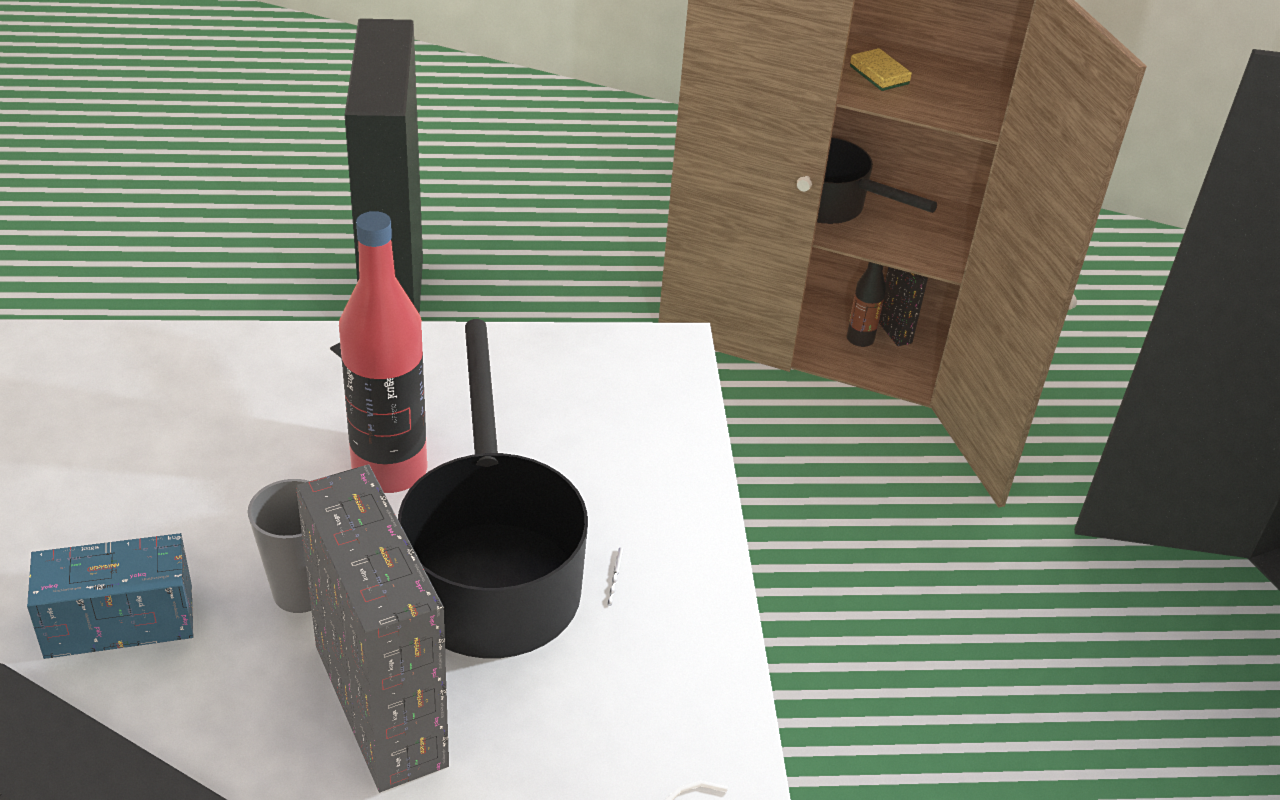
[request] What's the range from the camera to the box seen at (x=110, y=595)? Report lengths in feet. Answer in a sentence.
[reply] The box seen at (x=110, y=595) appears at a camera distance of 4.2 feet.
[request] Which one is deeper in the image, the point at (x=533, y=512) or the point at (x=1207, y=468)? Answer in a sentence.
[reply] Of the point at (x=1207, y=468) and the point at (x=533, y=512), the one sitting further away is the point at (x=1207, y=468).
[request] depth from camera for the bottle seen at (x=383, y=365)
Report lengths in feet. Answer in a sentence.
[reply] The bottle seen at (x=383, y=365) appears at a camera distance of 4.5 feet.
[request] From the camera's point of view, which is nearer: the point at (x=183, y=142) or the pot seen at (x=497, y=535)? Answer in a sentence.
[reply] Comparing how far the point at (x=183, y=142) and the pot seen at (x=497, y=535) are from the camera, the nearer is the pot seen at (x=497, y=535).
